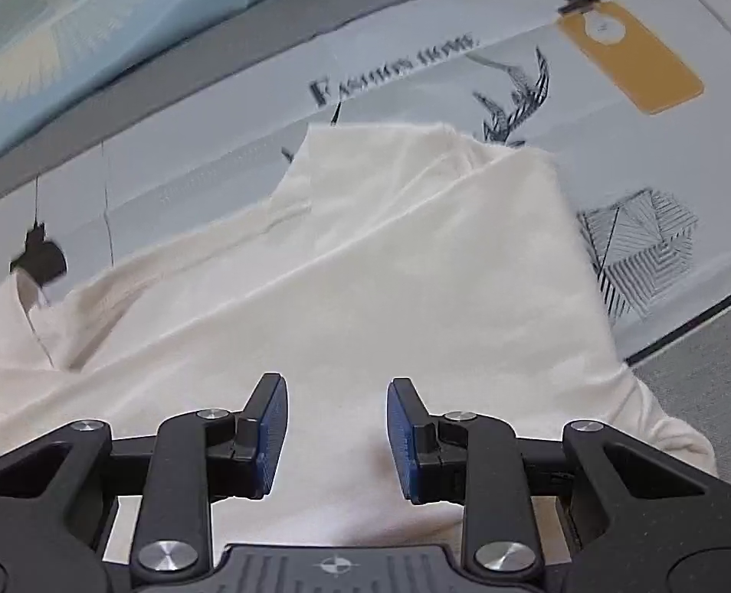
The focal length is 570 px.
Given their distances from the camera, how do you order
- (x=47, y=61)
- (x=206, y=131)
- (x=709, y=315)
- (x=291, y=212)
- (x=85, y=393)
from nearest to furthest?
1. (x=709, y=315)
2. (x=85, y=393)
3. (x=291, y=212)
4. (x=206, y=131)
5. (x=47, y=61)

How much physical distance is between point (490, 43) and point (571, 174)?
5.06 inches

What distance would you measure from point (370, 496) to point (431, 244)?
129 mm

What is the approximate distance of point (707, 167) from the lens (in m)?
0.294

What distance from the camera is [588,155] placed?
31.5 cm

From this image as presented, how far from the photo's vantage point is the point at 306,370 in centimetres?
28.6

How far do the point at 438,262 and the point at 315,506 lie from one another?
13.3 cm

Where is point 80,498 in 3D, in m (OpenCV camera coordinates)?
(-0.039, 0.029, 0.069)

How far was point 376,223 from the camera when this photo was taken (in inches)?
12.47

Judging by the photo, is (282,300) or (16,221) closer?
(282,300)

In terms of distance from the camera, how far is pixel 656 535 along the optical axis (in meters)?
0.059

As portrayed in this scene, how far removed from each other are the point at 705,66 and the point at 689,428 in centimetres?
25.6

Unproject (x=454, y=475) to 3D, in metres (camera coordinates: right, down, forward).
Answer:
(0.015, 0.031, 0.094)

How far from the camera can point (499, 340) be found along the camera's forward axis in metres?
0.263

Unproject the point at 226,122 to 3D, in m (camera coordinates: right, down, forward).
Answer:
(-0.099, -0.124, 0.388)

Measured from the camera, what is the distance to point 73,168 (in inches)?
15.89

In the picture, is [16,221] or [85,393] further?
[16,221]

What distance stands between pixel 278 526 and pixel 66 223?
274 millimetres

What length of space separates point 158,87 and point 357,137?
195mm

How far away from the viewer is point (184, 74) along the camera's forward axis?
42.6 cm

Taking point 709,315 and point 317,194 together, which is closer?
point 709,315

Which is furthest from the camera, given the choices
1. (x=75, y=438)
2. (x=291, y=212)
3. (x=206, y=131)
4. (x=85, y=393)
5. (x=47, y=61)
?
(x=47, y=61)

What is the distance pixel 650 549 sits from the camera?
57mm
